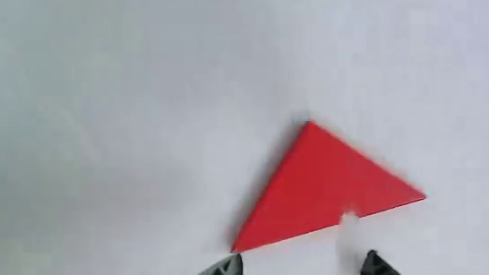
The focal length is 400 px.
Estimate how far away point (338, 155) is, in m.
0.18
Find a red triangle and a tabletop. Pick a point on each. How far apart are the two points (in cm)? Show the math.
Red triangle: at (324, 192), depth ≈ 18.1 cm
Tabletop: at (115, 89), depth ≈ 17.3 cm
Difference in the image plane ≈ 10.1 cm
Depth difference = 18.1 − 17.3 = 0.8 cm
Total distance = √(difference in the image plane² + depth difference²) = √(10.1² + 0.8²) = 10.1 cm
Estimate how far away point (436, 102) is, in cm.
18.2
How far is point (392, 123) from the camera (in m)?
0.18
